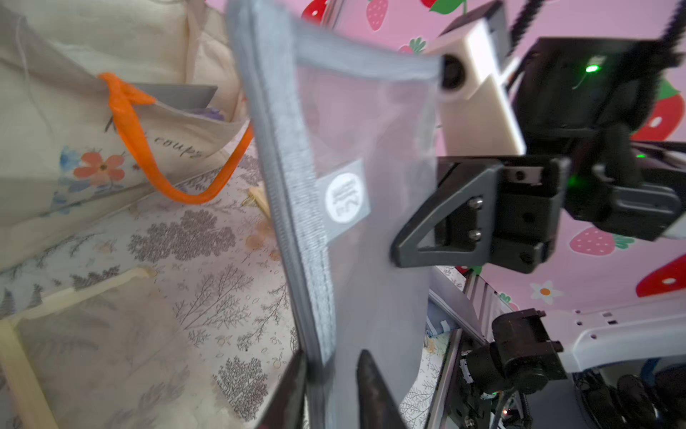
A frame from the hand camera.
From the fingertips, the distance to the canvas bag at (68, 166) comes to 30.0 centimetres.
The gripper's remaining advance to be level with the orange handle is 14.1 centimetres.
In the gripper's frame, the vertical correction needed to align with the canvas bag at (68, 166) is 3.1 centimetres up.
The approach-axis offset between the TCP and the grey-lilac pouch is 3.2 centimetres.
